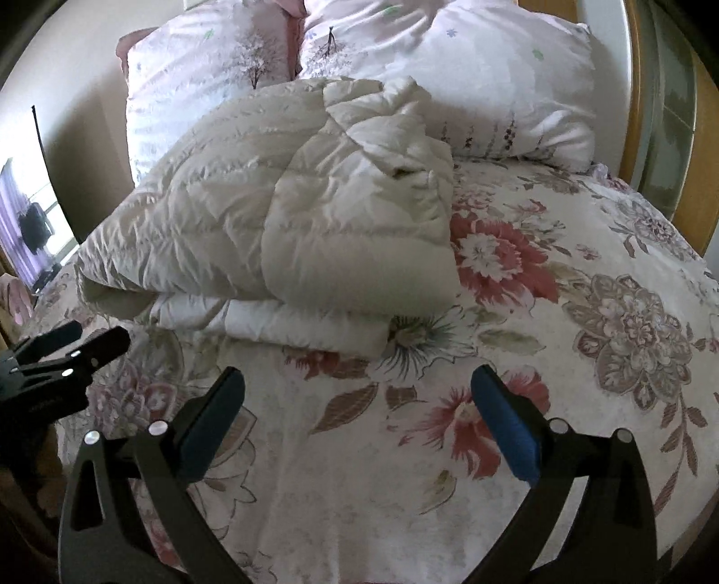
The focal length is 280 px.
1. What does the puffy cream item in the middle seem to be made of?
Padded, shiny fabric
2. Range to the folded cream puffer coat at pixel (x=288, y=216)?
Around 11.5 centimeters
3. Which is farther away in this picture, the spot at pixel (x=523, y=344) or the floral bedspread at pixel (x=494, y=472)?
The spot at pixel (x=523, y=344)
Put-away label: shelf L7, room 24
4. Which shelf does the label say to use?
L7
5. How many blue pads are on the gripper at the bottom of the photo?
Two
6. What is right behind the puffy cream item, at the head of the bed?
White patterned pillows
